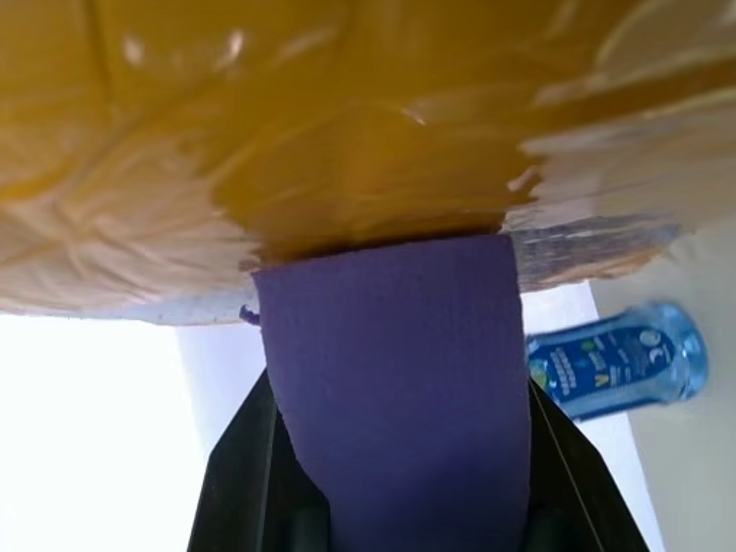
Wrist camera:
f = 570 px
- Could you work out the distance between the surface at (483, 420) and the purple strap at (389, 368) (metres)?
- 0.012 metres
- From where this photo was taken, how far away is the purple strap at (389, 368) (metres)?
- 0.059 metres
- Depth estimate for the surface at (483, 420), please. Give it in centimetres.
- 6.1 centimetres
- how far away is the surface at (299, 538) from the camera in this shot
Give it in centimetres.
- 6.0 centimetres
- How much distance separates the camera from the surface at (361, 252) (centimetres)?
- 5.8 centimetres
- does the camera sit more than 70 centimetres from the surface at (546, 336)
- no
